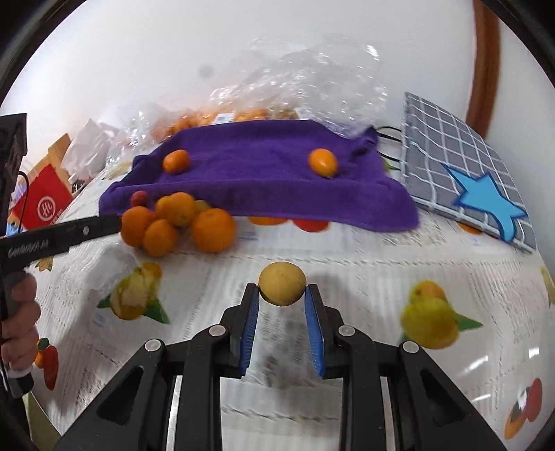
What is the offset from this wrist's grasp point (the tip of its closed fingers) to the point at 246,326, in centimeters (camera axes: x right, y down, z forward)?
(-1.5, 0.0, -4.9)

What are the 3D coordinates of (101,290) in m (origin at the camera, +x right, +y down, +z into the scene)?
(-0.178, 0.054, 0.150)

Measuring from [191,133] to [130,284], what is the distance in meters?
0.308

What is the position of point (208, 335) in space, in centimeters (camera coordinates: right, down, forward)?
(-2.8, 3.7, 7.1)

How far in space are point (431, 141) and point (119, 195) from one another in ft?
1.545

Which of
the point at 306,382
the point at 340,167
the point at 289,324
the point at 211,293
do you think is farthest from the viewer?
the point at 340,167

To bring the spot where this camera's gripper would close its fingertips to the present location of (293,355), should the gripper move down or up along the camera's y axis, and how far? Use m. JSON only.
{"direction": "down", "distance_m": 0.038}

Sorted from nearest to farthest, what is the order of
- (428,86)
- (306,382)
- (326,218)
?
(306,382), (326,218), (428,86)

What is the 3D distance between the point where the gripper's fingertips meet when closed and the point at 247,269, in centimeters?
5.0

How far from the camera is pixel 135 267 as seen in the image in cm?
17.3

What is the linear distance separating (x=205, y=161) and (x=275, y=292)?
0.270m

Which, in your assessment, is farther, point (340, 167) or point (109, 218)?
point (340, 167)

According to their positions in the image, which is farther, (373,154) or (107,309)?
(373,154)

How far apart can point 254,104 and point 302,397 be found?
500 millimetres

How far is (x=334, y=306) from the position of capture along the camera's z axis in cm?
14.2

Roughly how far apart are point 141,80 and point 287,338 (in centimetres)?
72.4

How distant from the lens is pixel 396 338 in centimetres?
11.8

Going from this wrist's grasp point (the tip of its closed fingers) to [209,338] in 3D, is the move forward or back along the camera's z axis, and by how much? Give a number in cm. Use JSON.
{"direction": "back", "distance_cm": 6.0}

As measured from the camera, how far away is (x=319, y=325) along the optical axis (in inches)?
3.09

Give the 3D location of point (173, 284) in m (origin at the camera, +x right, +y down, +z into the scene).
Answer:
(-0.092, 0.041, 0.161)

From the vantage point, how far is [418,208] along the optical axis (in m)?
0.205

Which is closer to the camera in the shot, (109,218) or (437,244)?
(109,218)

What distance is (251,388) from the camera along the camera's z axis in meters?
0.104

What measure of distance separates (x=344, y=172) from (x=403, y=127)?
7.46 inches

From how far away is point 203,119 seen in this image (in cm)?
43.2

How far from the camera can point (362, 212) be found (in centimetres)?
18.4

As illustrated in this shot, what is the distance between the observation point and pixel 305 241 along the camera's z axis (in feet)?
0.614
